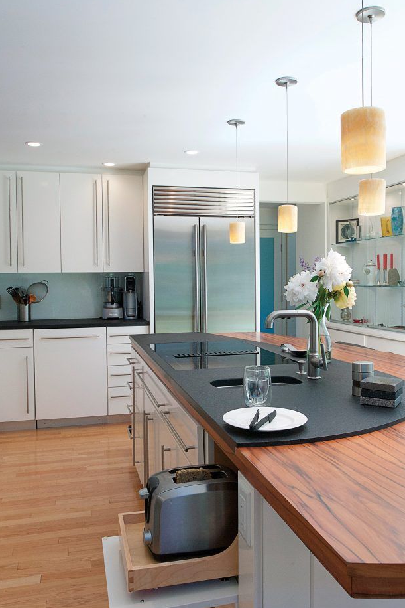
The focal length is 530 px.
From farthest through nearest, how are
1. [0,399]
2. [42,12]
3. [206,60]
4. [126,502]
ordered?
[0,399]
[126,502]
[206,60]
[42,12]

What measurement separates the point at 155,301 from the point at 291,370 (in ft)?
9.22

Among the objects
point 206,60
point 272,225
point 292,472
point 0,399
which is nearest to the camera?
point 292,472

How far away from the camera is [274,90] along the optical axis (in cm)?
308

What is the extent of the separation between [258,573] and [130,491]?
7.64 ft

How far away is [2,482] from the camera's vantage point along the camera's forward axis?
141 inches

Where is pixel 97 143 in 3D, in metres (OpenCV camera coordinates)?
(-0.85, -1.30, 4.25)

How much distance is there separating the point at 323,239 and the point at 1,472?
419 centimetres

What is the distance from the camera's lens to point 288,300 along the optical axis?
2302 mm

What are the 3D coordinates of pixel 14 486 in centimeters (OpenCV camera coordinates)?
(-123, 120, 351)

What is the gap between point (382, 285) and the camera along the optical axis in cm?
516

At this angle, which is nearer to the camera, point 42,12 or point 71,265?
point 42,12

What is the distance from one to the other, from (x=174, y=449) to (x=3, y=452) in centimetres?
265

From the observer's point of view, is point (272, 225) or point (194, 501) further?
point (272, 225)

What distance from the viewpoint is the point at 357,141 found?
1683 millimetres

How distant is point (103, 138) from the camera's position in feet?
13.5

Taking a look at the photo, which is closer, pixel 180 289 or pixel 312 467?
pixel 312 467

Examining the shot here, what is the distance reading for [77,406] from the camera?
4979 millimetres

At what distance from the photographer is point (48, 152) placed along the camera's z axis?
181 inches

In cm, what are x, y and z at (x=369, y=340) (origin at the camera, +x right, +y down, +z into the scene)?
(167, 37, 527)

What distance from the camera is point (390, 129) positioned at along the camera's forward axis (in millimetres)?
3863

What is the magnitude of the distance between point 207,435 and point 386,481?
70 centimetres

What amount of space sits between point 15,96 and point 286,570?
9.94 feet
